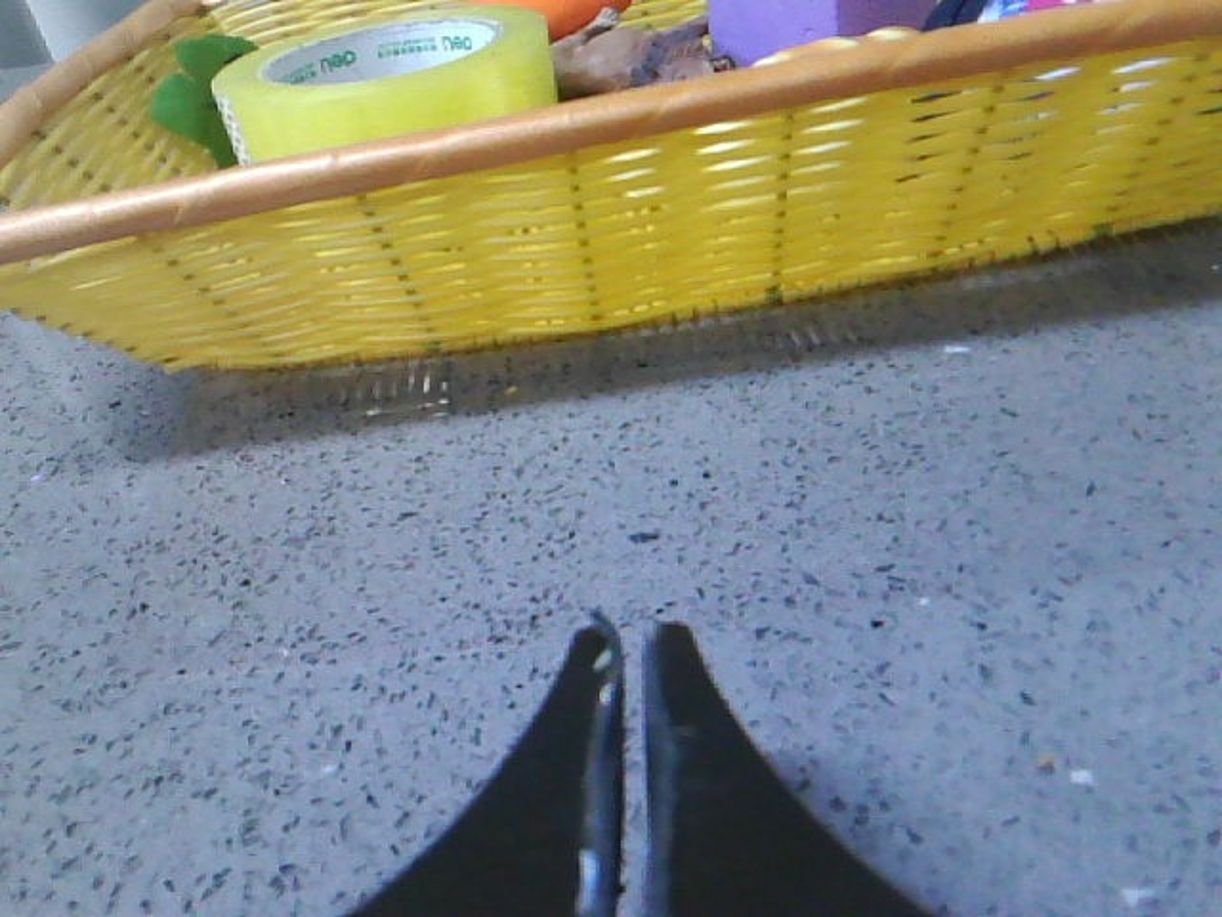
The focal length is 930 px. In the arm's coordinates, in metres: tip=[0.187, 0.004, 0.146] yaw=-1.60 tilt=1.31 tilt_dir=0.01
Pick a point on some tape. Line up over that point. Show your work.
Tape: at (455, 65)
Spot straight below the gripper: (665, 862)
Offset right in the picture ≈ -0.044 m
Offset up in the picture ≈ 0.225 m
Picture right, in the arm's axes = (cos(yaw), sin(yaw)) = (cos(-1.60), sin(-1.60)) = (-0.029, -1.000)
Picture up, in the arm's axes = (-sin(yaw), cos(yaw)) = (1.000, -0.029)
Move = offset right × picture right + offset up × picture up = -0.044 × (-0.029, -1.000) + 0.225 × (1.000, -0.029) = (0.226, 0.037) m
New position = tip + move = (0.187, 0.004) + (0.226, 0.037) = (0.413, 0.041) m
Length of the move = √(0.226² + 0.037²) = 0.229 m
Already lined up (within 0.02 m)? 0.229 ≥ 0.02, so no
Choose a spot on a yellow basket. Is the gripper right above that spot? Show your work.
Yellow basket: at (860, 163)
Spot straight below the gripper: (665, 862)
Offset right in the picture ≈ 0.057 m
Offset up in the picture ≈ 0.125 m
Picture right, in the arm's axes = (cos(yaw), sin(yaw)) = (cos(-1.60), sin(-1.60)) = (-0.029, -1.000)
Picture up, in the arm's axes = (-sin(yaw), cos(yaw)) = (1.000, -0.029)
Move = offset right × picture right + offset up × picture up = 0.057 × (-0.029, -1.000) + 0.125 × (1.000, -0.029) = (0.123, -0.061) m
New position = tip + move = (0.187, 0.004) + (0.123, -0.061) = (0.310, -0.057) m
Length of the move = √(0.123² + (-0.061)²) = 0.137 m
Lined up (within 0.02 m)? 0.137 ≥ 0.02, so no
